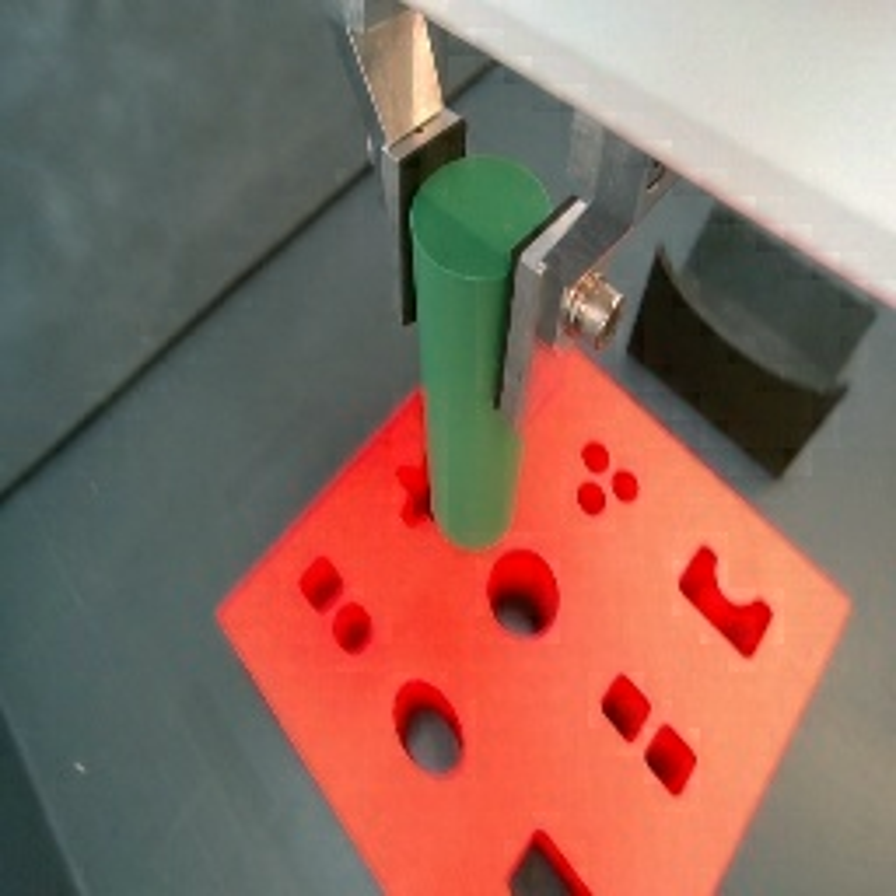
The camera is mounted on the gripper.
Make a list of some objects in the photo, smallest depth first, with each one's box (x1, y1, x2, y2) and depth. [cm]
- red board with holes: [220, 354, 847, 896]; 27.5 cm
- black curved block: [630, 210, 875, 476]; 38.7 cm

